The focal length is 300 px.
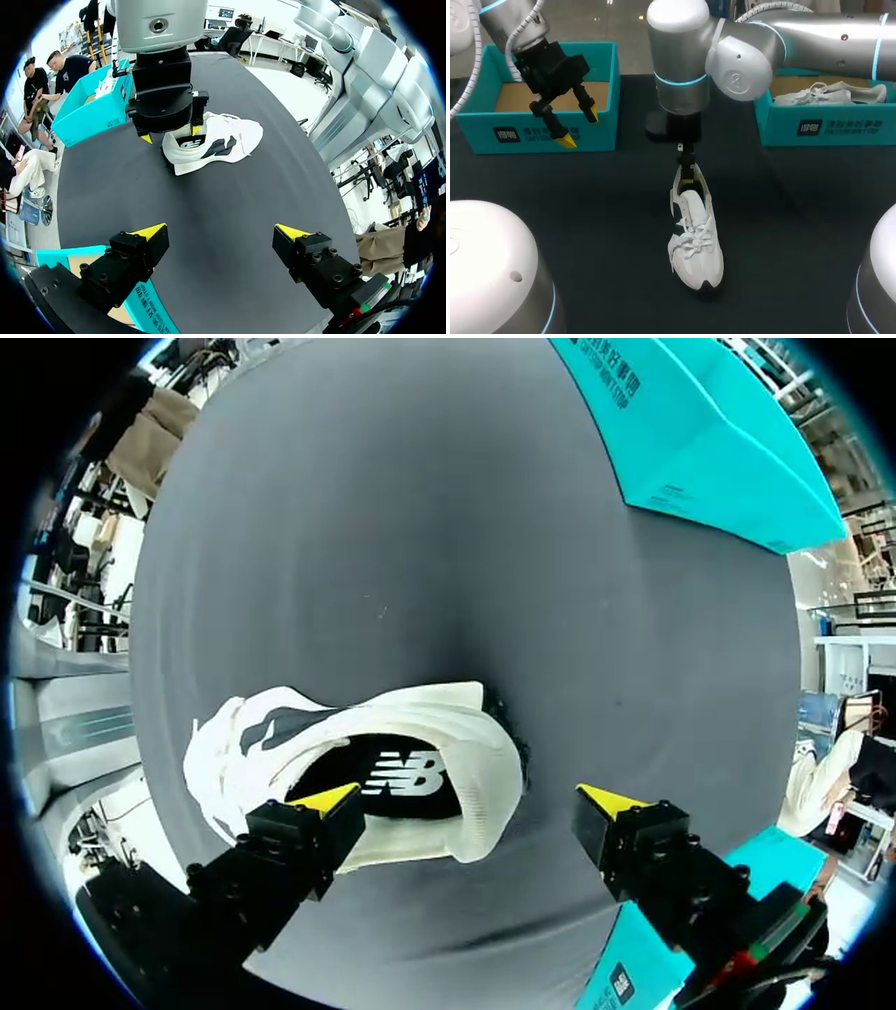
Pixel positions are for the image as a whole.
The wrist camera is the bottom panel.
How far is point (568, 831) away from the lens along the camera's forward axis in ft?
0.712

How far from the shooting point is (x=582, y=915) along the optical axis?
0.738 ft

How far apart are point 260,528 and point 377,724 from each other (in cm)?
23.6

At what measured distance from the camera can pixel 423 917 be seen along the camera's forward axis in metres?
0.222

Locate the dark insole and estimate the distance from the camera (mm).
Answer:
(399, 781), 171 mm

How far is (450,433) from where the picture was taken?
194 mm

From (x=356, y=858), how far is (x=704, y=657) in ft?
1.013

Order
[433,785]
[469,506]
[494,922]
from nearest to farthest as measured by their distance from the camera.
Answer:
[433,785] < [469,506] < [494,922]

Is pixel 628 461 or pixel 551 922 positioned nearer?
pixel 628 461

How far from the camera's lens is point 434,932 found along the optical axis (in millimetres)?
224

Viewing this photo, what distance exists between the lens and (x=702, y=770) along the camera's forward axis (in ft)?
0.708

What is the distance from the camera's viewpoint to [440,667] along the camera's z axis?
20.7 centimetres

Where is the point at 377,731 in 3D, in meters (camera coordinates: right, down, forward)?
(-0.043, 0.022, 0.129)

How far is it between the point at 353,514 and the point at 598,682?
23.6 centimetres

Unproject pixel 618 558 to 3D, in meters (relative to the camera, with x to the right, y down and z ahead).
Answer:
(0.122, -0.102, 0.203)

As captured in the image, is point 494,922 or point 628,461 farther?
point 494,922

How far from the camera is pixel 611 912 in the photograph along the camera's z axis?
0.740 ft

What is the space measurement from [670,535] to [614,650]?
0.135 metres
